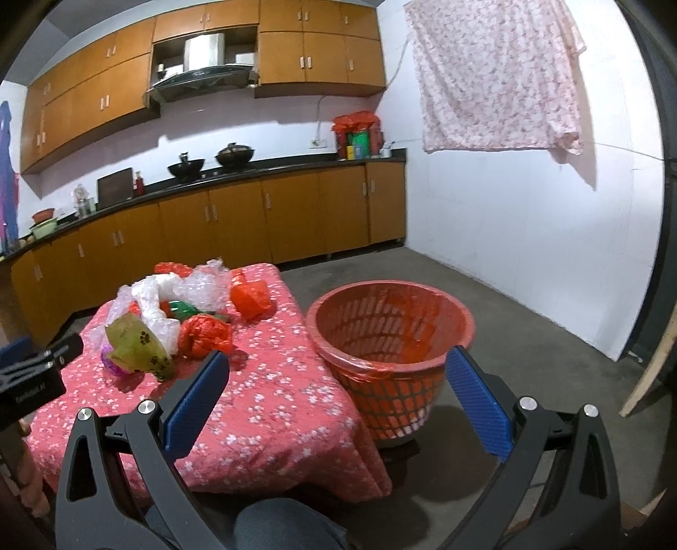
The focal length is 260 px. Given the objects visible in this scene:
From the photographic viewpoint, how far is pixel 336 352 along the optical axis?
0.335 metres

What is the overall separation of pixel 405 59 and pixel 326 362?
228.2 centimetres

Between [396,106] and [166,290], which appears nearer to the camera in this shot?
[166,290]

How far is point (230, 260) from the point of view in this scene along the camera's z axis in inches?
69.75

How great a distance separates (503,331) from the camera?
42.00 inches

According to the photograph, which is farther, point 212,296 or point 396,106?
point 396,106

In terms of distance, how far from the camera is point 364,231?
82.47 inches

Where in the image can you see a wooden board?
(654, 370)

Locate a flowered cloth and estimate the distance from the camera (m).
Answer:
(495, 81), 0.922 m

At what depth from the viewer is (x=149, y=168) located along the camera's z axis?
1702 mm

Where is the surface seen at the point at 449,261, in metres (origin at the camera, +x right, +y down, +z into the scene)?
(0.819, -0.101, 1.800)

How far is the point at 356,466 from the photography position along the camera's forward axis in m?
0.250

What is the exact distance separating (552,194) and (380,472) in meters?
1.347

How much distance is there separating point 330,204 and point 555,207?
1.511 metres

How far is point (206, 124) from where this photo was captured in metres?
1.780

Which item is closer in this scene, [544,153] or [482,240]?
[544,153]

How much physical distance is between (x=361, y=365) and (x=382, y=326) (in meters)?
0.270

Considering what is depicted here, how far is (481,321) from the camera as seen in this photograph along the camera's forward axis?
116.6cm

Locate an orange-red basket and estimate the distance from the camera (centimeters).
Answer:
(389, 334), 57.2 centimeters

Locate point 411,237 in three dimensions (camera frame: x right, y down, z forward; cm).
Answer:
(63.2, -33.1, 218.0)
